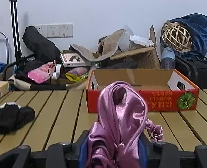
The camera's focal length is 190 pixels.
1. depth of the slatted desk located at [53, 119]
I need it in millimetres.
~516 millimetres.
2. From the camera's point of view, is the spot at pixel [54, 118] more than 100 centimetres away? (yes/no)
No.
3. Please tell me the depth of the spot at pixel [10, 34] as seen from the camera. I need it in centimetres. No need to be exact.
~120 centimetres.
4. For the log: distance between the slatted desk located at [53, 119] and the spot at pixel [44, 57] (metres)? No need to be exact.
~0.69 metres.
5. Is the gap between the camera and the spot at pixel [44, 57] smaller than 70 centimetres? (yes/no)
No.
